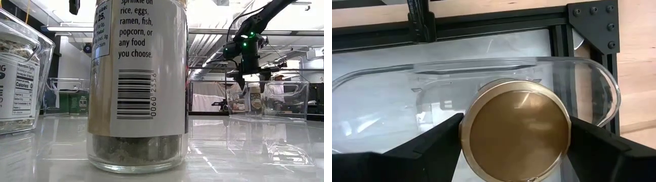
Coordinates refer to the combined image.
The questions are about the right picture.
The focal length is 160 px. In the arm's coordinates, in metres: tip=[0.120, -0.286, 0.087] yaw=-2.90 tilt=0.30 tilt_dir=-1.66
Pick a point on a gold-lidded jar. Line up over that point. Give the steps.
Gold-lidded jar: at (515, 136)
Going straight down, the gripper lands at: (511, 119)
Offset right in the image ≈ -0.003 m
Offset up in the image ≈ -0.002 m
Image right, in the arm's axes = (cos(yaw), sin(yaw)) = (cos(-2.90), sin(-2.90)) = (-0.971, -0.239)
Image up, in the arm's axes = (-sin(yaw), cos(yaw)) = (0.239, -0.971)
Move = offset right * image right + offset up * image up = -0.003 * (-0.971, -0.239) + (-0.002) * (0.239, -0.971) = (0.002, 0.003) m
Target = tip + move = (0.120, -0.286) + (0.002, 0.003) = (0.122, -0.283) m
Length of the move = sqrt(0.002^2 + 0.003^2) = 0.004 m
Lined up before moving (within 0.02 m)? 0.004 < 0.02, so yes
